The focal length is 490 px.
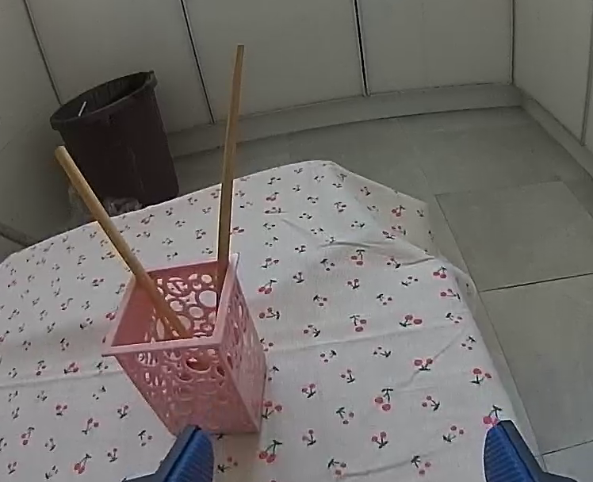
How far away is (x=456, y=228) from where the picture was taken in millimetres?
872

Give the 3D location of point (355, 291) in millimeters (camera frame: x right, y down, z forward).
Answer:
(50, 42, 411)

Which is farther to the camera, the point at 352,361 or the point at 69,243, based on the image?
the point at 69,243

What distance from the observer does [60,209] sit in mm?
1121

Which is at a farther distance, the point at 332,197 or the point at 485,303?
the point at 485,303

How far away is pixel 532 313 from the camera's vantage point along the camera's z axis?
0.675 meters

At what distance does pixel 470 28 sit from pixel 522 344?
851 mm

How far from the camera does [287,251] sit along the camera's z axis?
18.04 inches

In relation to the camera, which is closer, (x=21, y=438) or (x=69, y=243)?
(x=21, y=438)

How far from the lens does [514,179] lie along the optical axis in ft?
3.196

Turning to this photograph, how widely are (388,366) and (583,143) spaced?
2.663 ft

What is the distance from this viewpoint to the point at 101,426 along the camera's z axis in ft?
1.135

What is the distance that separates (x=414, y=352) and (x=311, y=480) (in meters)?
0.123

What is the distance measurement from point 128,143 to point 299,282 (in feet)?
2.376

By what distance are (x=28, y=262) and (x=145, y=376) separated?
398 mm

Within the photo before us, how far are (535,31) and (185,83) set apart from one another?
861mm

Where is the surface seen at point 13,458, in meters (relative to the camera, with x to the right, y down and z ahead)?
(-0.245, 0.171, 0.333)

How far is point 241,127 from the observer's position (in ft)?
4.193

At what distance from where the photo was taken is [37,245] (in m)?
0.608

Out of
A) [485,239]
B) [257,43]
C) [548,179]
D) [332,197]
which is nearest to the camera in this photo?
[332,197]

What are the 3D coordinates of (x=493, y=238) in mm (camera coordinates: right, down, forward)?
(353, -11, 833)

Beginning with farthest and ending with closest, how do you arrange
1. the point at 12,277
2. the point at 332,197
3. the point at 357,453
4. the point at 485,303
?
the point at 485,303 > the point at 12,277 > the point at 332,197 > the point at 357,453

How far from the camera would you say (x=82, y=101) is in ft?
3.564
